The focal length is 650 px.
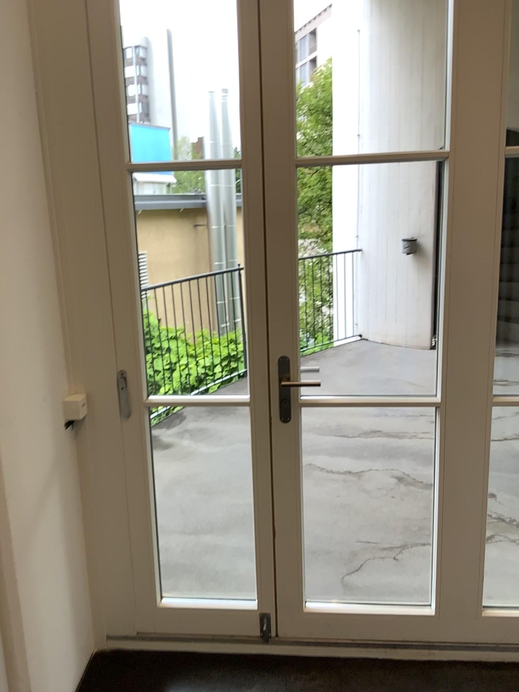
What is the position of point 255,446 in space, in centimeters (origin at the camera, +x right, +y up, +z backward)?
(-1, -34, -222)

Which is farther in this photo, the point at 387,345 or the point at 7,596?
the point at 387,345

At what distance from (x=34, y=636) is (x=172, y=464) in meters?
1.90

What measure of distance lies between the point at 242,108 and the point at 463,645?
1972 millimetres

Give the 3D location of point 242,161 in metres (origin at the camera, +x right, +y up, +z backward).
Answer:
(-0.05, 0.58, -2.05)

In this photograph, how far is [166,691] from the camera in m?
2.20

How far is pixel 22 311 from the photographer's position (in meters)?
1.85

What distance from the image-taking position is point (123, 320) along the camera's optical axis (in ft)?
7.12

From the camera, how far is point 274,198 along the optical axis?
6.71 feet

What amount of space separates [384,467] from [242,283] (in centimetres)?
216

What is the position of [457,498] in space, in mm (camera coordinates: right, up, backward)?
(661, -508, -2198)

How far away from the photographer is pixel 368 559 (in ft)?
9.59

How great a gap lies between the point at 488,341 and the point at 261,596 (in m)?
1.20

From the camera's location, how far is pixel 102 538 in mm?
2336

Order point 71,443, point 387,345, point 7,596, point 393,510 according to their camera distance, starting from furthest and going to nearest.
point 387,345 → point 393,510 → point 71,443 → point 7,596

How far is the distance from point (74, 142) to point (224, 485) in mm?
2216

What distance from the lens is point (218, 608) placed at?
239cm

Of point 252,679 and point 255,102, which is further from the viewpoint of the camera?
point 252,679

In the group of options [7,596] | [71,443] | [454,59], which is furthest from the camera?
[71,443]

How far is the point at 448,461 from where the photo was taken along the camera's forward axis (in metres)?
2.18

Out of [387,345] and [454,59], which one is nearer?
[454,59]

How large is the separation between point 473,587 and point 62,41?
7.37ft

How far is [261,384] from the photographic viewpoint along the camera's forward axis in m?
2.18
